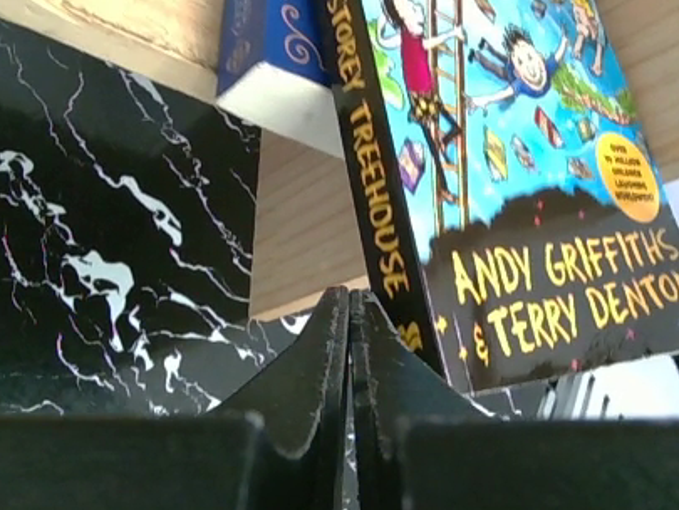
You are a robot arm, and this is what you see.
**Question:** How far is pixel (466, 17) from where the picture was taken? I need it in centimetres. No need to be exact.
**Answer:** About 19 cm.

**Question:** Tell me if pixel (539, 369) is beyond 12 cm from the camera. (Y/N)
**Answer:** Y

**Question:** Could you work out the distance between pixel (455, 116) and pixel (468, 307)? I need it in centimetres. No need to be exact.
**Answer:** Straight line: 5 cm.

